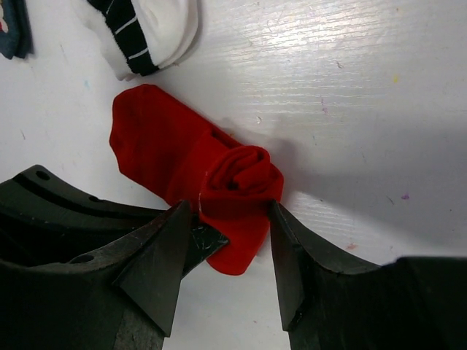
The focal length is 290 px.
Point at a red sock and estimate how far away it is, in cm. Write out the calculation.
Pixel: (169, 149)
Edge pixels: (126, 91), (265, 236)
Apparent size = √((265 - 126)² + (236 - 91)²) = 201 px
Real size ≈ 12.9 cm
Depth = focal length × real size / apparent size = 290 × 12.9 / 201 = 18.6 cm
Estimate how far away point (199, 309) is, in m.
0.271
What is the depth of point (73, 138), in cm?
27.9
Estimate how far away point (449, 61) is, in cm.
10.6
